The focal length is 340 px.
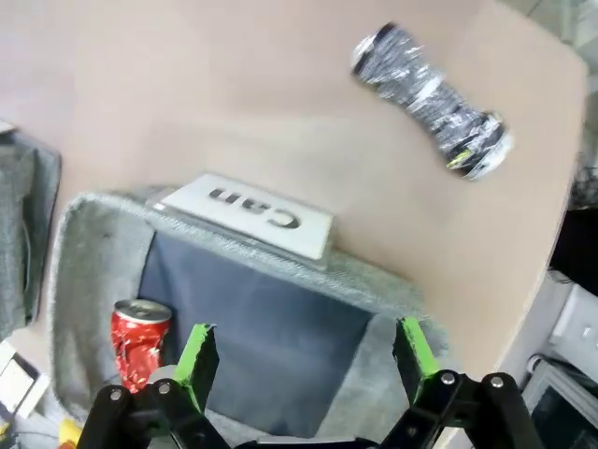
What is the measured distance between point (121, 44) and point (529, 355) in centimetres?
144.9

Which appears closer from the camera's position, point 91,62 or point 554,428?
point 91,62

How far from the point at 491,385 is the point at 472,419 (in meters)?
0.013

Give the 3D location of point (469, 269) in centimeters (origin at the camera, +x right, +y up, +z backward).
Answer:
(14.7, -3.4, -26.5)

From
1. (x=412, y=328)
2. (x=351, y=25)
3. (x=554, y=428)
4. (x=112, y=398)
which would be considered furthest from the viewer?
(x=554, y=428)

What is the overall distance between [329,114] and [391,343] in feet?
0.642

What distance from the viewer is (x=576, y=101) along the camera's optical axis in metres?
0.239

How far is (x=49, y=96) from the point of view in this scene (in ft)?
0.928

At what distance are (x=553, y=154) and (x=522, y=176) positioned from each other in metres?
0.045

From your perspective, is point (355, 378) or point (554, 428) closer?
point (355, 378)

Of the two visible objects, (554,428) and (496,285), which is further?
(554,428)

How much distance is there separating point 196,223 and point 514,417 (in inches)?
7.41

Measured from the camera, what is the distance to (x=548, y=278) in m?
0.977

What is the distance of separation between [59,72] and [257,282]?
1.050 ft

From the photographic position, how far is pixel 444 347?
19.1cm

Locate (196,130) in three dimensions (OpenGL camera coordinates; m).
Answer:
(-0.089, 0.086, -0.273)

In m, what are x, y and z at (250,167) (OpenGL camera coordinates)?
(-0.040, 0.052, -0.273)

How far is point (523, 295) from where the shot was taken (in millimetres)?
262

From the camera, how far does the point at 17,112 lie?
0.948 feet

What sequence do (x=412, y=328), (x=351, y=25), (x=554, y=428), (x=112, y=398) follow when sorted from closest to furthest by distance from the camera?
(x=112, y=398)
(x=412, y=328)
(x=351, y=25)
(x=554, y=428)

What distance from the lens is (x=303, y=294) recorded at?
272 millimetres

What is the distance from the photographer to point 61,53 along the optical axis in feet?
0.907

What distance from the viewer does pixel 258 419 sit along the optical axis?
292mm
